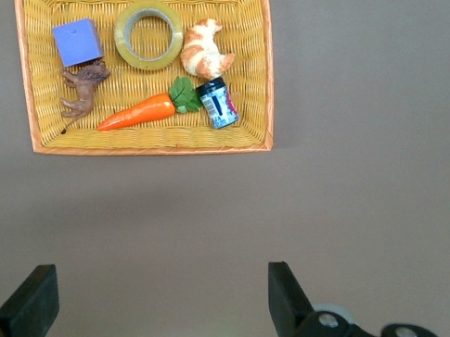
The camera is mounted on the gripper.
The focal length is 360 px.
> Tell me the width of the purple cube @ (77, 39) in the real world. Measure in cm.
Around 6.4 centimeters
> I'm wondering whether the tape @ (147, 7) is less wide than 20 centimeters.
Yes
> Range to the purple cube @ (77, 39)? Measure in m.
Around 0.562 meters
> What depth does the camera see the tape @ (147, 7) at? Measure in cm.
Around 56.8 centimeters
